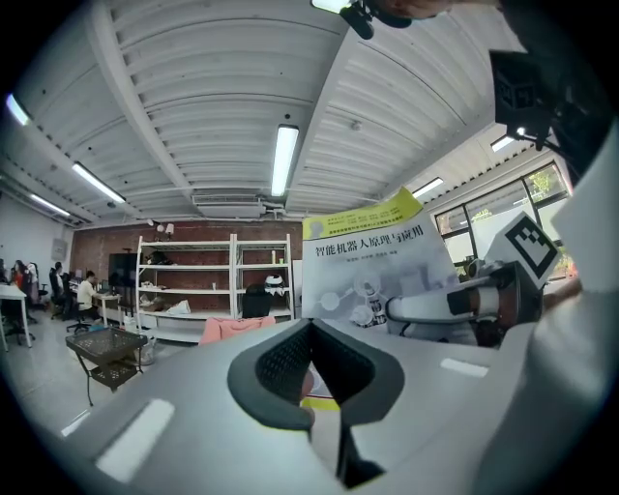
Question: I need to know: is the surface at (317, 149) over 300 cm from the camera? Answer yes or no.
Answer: no

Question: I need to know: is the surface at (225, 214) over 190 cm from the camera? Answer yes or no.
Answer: yes

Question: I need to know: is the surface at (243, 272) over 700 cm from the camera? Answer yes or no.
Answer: no

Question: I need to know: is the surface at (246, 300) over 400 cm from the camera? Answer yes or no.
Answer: no

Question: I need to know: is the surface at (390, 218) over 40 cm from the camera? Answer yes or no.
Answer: no

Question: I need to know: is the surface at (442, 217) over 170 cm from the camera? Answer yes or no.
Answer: yes

